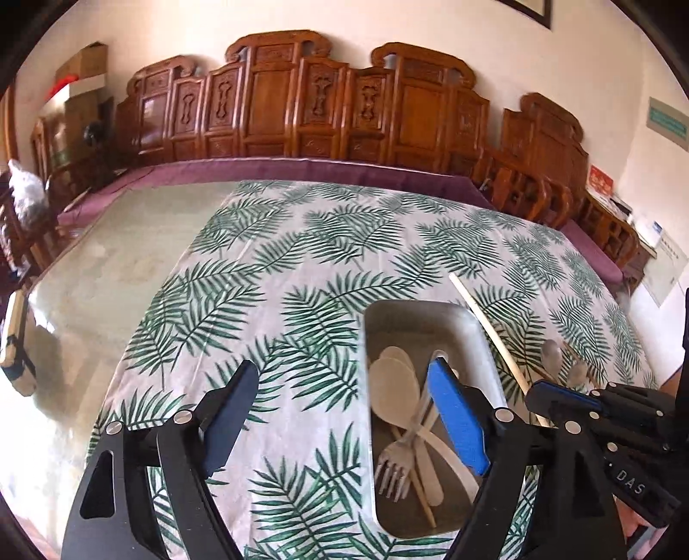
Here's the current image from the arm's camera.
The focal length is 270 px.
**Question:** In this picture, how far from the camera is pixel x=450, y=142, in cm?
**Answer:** around 103.9 centimeters

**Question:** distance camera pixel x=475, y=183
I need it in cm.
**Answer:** around 108.3 centimeters

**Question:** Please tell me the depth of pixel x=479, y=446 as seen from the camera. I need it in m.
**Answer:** around 0.065 meters

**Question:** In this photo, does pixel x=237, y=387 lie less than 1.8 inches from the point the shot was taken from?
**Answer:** no

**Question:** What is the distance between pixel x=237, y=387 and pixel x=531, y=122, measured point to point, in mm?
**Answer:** around 1626 millimeters

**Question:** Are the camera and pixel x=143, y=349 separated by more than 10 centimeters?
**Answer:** yes

